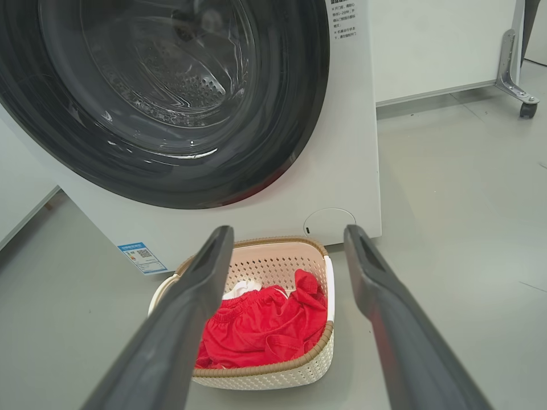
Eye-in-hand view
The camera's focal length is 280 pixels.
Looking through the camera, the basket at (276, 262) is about 0.552 metres away.
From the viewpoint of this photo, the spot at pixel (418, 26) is 0.907 metres away.
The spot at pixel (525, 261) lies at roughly 0.489 metres from the camera.
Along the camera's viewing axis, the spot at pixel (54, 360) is 0.677 metres out.
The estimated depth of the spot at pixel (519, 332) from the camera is 0.401 metres.
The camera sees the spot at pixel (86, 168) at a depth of 0.516 metres.
